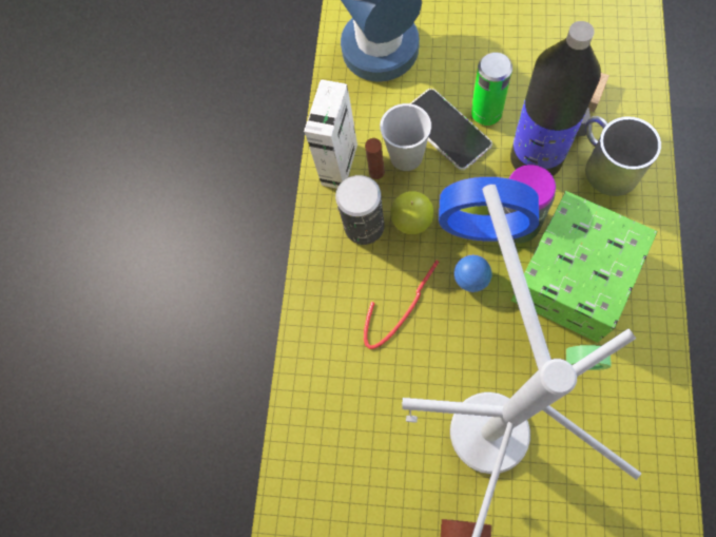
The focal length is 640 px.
Q1. please estimate depth for the box at column 331, row 133
Use centimetres. Leave out the unit.
A1. 91.4

Q2. please estimate depth for the spot at pixel column 483, row 107
Use centimetres. Leave out the unit.
A2. 103.9

Q3. please estimate depth for the bottle at column 557, row 100
Use centimetres. Leave out the unit.
A3. 84.0

Q4. please estimate depth for the spot at pixel column 610, row 140
Use centimetres. Leave out the unit.
A4. 102.8

Q5. please estimate depth for the spot at pixel column 479, row 209
Use centimetres. Leave out the unit.
A5. 97.5

Q6. please estimate depth for the spot at pixel column 182, row 66
Use centimetres. Leave out the unit.
A6. 206.2

